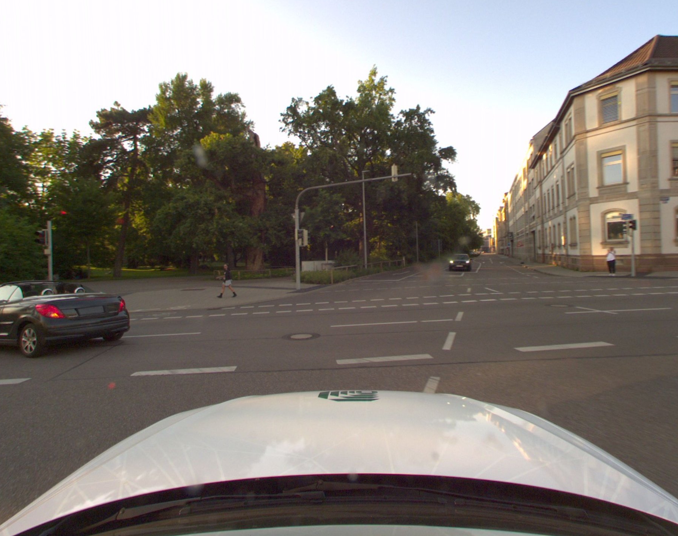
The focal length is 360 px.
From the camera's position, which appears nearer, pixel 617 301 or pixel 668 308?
pixel 668 308

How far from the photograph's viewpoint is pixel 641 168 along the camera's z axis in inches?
846

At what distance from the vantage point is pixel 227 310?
13100 millimetres

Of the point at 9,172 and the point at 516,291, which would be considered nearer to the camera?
the point at 516,291

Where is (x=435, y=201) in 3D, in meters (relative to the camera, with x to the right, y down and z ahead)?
(10.42, -7.08, 38.70)

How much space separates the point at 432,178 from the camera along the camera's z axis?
35784 mm

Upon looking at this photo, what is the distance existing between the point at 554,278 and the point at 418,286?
9.61 m

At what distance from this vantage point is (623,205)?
883 inches

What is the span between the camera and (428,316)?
9.54 meters

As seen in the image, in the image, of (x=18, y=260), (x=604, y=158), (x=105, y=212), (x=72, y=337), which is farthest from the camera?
(x=105, y=212)

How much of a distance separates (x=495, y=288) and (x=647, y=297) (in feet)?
17.6

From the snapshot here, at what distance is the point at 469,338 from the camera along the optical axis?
6.73 meters

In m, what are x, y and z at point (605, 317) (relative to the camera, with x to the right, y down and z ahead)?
(6.11, 1.12, 8.30)

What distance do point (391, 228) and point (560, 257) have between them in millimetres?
15774

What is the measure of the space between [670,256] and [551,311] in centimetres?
1851

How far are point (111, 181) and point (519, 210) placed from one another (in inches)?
2667

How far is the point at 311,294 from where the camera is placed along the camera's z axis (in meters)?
17.1

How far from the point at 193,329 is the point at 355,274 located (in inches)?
640

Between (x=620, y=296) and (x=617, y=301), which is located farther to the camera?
(x=620, y=296)

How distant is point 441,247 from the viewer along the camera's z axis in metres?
60.4

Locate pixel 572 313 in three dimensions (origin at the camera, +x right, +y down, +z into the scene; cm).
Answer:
(583, 111, 904)

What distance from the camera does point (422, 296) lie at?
46.8ft

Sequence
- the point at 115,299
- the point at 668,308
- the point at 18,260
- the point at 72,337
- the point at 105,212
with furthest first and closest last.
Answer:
1. the point at 105,212
2. the point at 18,260
3. the point at 668,308
4. the point at 115,299
5. the point at 72,337
